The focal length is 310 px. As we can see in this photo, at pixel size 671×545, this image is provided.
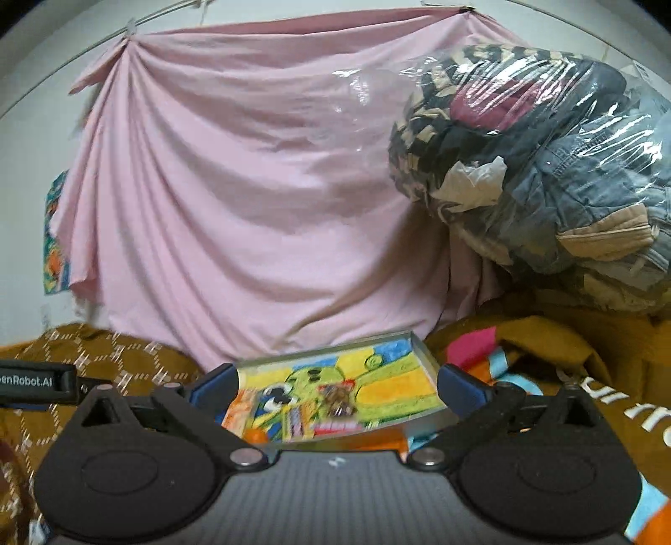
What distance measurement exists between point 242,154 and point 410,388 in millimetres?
560

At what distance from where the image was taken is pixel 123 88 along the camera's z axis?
0.566m

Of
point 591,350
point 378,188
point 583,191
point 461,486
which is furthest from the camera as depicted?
point 378,188

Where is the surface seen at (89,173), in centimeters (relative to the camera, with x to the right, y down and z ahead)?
(-63.4, -30.1, 56.3)

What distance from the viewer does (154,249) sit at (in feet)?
1.813

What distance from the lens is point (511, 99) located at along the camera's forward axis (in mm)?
286

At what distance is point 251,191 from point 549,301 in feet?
1.928

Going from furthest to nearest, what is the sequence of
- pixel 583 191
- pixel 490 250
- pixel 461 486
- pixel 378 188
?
pixel 378 188 → pixel 490 250 → pixel 583 191 → pixel 461 486

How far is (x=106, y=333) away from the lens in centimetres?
47.8

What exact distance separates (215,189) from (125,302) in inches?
12.21

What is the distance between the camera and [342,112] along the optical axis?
50.2 cm

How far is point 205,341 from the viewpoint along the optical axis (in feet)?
1.839

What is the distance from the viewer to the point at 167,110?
22.45 inches

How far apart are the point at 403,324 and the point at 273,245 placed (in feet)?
0.936

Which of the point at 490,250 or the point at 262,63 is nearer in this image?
the point at 490,250

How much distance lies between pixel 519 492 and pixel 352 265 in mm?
539

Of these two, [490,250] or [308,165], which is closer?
[490,250]

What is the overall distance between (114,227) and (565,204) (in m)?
0.806

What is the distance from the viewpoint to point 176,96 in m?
0.579

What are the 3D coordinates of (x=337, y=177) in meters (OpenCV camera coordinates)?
(0.000, -0.224, 0.587)

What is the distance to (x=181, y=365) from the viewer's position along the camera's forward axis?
19.29 inches

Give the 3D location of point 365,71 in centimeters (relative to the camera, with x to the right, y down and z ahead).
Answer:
(4.8, -38.1, 44.1)

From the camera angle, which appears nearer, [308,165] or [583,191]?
[583,191]
